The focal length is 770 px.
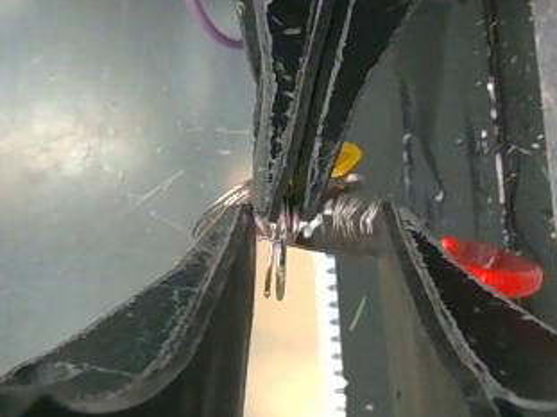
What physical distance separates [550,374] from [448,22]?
0.455 metres

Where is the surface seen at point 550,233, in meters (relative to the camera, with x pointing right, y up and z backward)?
(0.169, -0.015, -0.473)

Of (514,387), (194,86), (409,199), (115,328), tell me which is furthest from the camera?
(194,86)

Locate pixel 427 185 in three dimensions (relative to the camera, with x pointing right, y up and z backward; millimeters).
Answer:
(97, 15, -498)

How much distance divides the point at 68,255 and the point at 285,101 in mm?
487

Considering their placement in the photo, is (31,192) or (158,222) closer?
(158,222)

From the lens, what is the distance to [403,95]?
0.505 metres

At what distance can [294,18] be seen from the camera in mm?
131

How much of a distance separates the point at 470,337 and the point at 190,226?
48.6cm

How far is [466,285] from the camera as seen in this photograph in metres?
0.101

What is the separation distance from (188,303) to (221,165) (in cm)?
46.1

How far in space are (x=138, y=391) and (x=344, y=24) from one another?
0.266 ft

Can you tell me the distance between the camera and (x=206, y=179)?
560 millimetres

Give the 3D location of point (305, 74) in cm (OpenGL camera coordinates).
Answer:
(0.5, 2.5, -14.0)

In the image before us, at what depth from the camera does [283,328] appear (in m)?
0.533

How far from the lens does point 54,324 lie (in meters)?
0.603

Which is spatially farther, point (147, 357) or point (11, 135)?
point (11, 135)

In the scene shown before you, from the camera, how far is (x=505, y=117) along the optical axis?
49.0 centimetres

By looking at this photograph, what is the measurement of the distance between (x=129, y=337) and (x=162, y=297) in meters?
0.013

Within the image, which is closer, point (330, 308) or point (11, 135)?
point (330, 308)

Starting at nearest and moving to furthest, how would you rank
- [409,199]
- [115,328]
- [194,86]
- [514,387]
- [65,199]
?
1. [514,387]
2. [115,328]
3. [409,199]
4. [194,86]
5. [65,199]

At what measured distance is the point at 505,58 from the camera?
1.615ft

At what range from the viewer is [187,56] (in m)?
0.572
